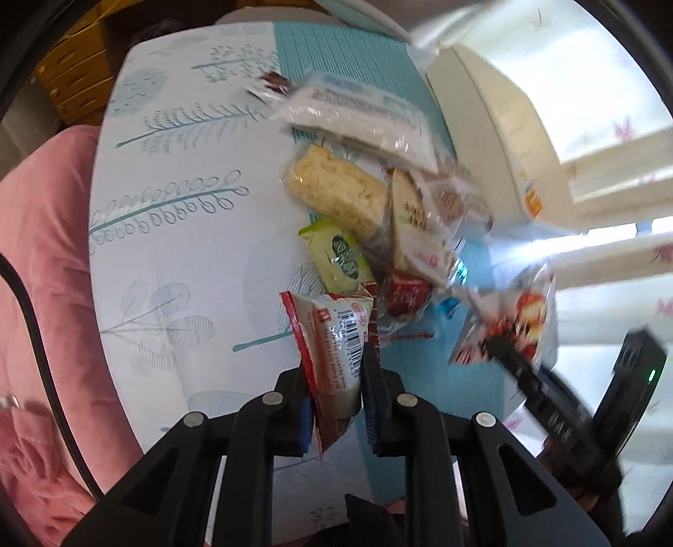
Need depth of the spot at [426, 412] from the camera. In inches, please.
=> roughly 2.6in
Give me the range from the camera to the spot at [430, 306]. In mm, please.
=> roughly 256mm
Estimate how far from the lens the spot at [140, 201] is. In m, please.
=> roughly 0.168m
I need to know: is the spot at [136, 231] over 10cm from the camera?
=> yes
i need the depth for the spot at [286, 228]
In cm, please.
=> roughly 21.2cm
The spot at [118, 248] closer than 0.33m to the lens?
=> yes
